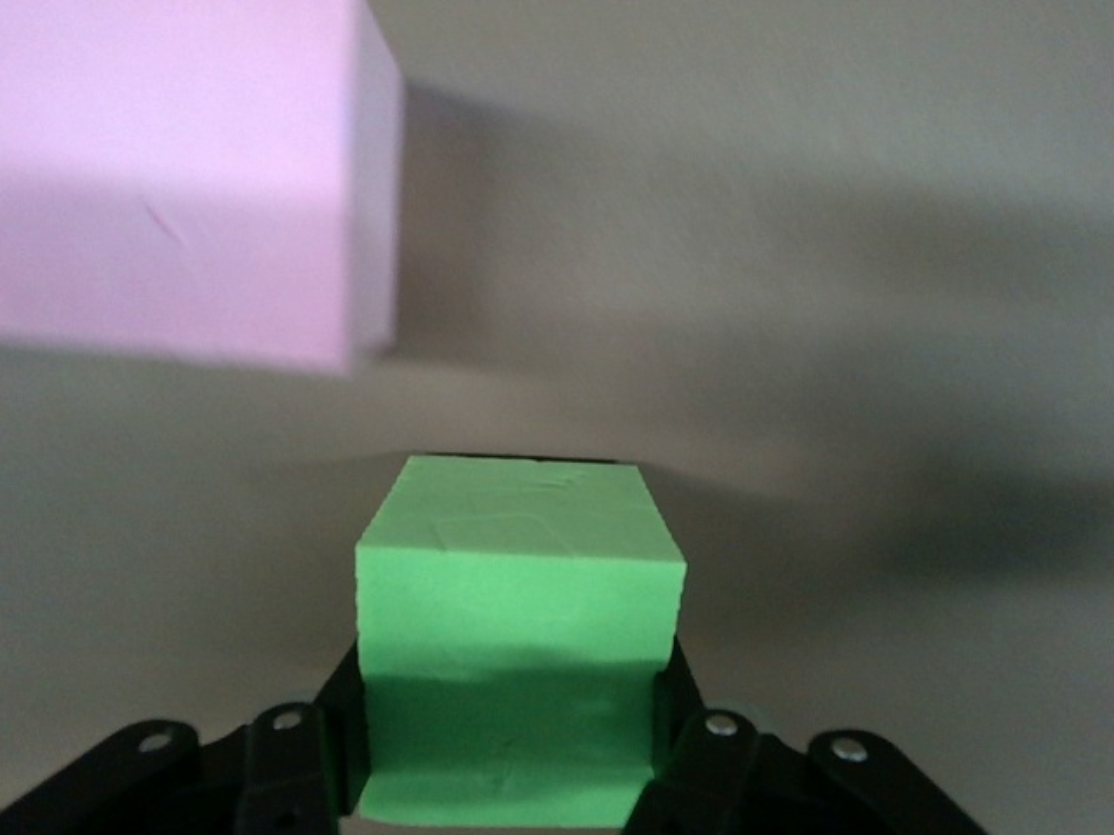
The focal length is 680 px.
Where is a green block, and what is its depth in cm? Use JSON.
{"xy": [519, 581], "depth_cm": 12.1}
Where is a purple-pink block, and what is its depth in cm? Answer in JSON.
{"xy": [202, 148], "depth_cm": 10.3}
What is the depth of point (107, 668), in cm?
18.7
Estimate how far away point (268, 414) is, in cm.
17.3
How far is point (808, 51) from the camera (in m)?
0.16
